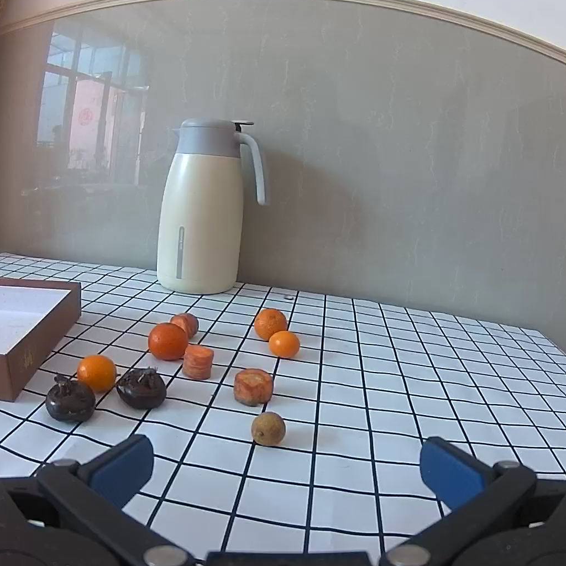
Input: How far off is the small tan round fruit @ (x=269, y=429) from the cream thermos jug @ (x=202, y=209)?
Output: around 39.7cm
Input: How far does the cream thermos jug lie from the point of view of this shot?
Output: around 58.4cm
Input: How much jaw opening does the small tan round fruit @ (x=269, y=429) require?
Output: around 2.7cm
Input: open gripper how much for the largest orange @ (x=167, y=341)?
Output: around 4.3cm
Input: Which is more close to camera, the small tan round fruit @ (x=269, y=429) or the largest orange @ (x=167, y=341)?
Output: the small tan round fruit
